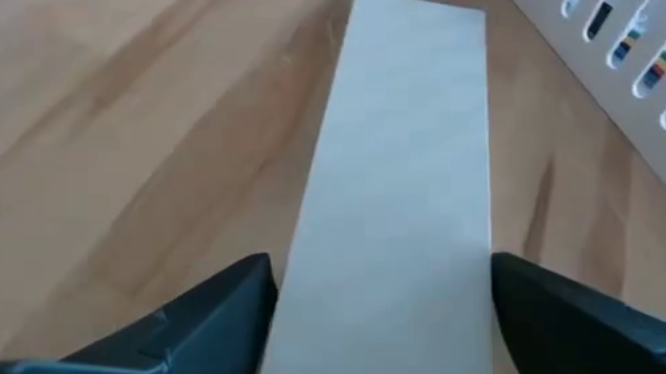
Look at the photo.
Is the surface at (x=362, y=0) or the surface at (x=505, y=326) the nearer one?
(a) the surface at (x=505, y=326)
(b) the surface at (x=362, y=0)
(a) the surface at (x=505, y=326)
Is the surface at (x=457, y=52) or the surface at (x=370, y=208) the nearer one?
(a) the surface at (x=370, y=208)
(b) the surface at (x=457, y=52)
(a) the surface at (x=370, y=208)
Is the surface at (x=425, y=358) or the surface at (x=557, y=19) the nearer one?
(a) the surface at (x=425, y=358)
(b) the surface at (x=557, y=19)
(a) the surface at (x=425, y=358)
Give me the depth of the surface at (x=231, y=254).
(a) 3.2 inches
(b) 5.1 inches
(b) 5.1 inches
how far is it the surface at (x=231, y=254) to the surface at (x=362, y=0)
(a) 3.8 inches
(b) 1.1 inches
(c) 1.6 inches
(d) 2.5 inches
(a) 3.8 inches
